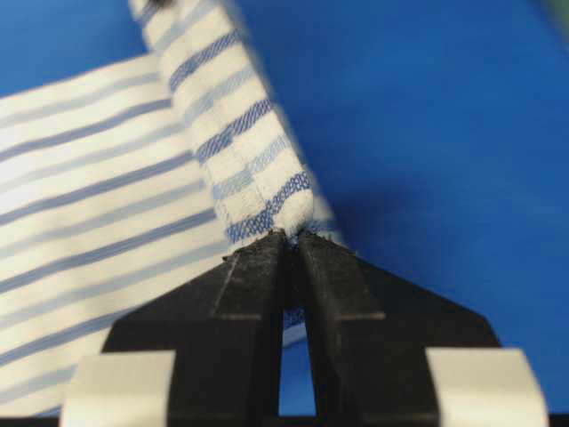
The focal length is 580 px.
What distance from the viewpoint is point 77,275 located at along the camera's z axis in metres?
0.223

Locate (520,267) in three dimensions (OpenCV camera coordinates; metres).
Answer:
(0.099, 0.020, 0.236)

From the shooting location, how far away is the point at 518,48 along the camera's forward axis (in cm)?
26.7

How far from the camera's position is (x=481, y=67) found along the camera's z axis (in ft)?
0.864

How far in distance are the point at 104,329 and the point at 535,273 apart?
6.83 inches

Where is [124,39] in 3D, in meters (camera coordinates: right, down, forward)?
(-0.071, -0.082, 0.259)

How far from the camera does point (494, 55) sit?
0.870 ft

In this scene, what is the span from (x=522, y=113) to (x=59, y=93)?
0.206 m

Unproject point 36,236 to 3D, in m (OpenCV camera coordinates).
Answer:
(-0.098, 0.007, 0.229)

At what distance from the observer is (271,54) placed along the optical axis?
261mm

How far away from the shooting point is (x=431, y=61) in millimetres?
263

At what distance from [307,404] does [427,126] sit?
0.129 meters

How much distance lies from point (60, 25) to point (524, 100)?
213mm

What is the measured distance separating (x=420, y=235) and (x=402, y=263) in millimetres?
15

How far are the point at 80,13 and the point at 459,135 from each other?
180 millimetres

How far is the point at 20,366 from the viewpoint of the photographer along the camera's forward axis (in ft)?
0.690

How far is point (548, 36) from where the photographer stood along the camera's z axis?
0.269 metres

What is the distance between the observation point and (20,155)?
241mm
